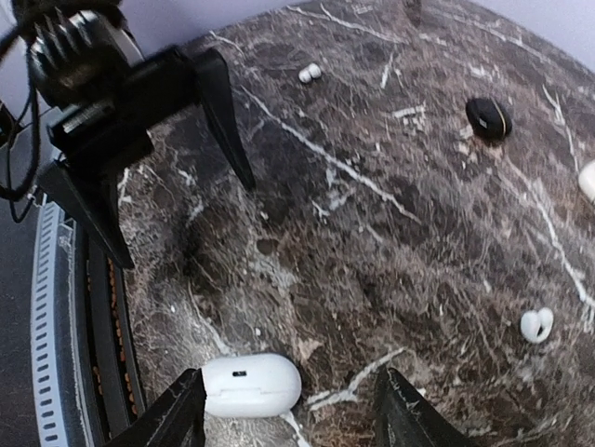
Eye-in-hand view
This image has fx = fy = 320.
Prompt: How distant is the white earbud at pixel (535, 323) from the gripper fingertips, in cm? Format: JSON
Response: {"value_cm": 17.7}

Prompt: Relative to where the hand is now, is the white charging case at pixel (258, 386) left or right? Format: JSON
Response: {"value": "left"}

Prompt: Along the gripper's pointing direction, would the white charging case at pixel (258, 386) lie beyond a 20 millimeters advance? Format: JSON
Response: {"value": true}

